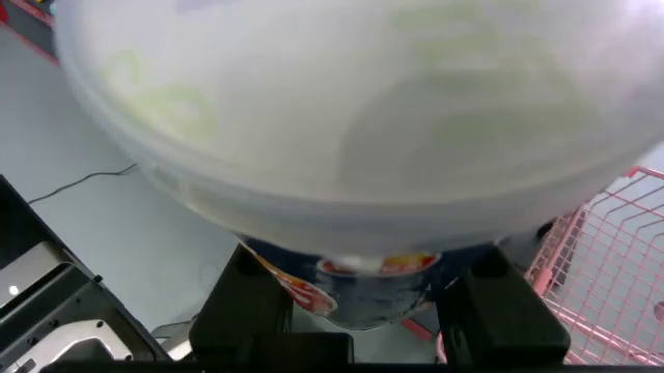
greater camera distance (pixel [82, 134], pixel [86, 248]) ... pixel [82, 134]
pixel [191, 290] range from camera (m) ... 1.2
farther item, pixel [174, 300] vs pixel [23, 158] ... pixel [23, 158]
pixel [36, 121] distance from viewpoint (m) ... 1.7
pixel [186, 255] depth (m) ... 1.3
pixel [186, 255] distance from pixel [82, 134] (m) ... 0.9
